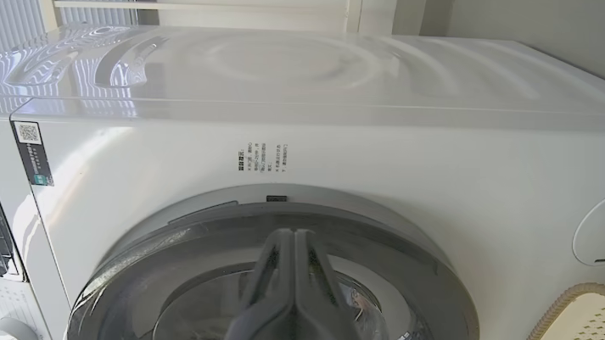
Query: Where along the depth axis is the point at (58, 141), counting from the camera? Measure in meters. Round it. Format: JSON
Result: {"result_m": 0.36}
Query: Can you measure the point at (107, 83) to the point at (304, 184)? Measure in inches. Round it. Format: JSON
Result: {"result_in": 9}
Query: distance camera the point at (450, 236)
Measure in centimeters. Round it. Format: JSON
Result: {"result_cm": 45}
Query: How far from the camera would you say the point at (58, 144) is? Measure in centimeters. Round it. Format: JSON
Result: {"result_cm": 36}
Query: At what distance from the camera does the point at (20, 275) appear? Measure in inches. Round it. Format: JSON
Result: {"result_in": 17}
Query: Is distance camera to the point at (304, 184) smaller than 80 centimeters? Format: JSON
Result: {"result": true}
